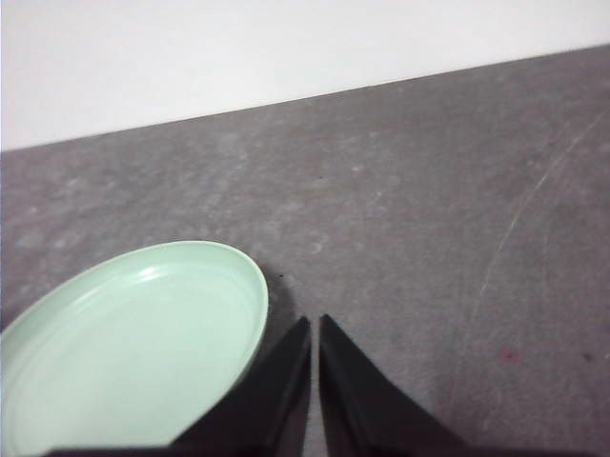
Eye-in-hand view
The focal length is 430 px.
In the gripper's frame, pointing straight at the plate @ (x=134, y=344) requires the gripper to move down.
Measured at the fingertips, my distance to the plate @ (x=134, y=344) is 0.231 meters.
